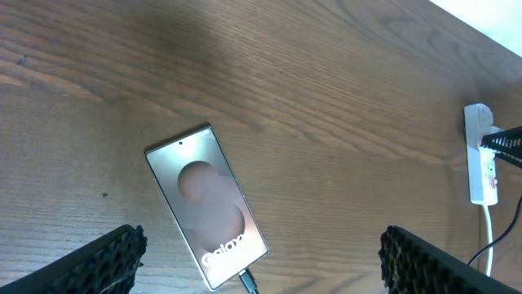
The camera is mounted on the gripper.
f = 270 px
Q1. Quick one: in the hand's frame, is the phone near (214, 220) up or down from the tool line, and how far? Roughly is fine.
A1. 13 cm down

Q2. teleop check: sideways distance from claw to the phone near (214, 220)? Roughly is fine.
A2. 5 cm to the left

